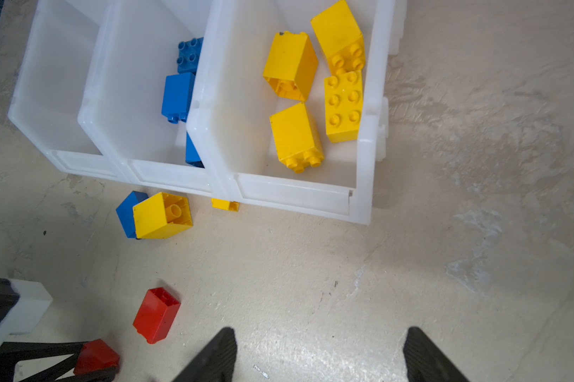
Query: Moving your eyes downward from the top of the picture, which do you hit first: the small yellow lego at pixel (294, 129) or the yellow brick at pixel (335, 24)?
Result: the yellow brick
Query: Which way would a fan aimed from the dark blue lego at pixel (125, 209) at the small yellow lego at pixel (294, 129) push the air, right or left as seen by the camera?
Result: right
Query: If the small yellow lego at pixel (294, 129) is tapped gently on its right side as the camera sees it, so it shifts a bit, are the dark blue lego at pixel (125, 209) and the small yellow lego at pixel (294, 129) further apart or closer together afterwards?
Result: closer together
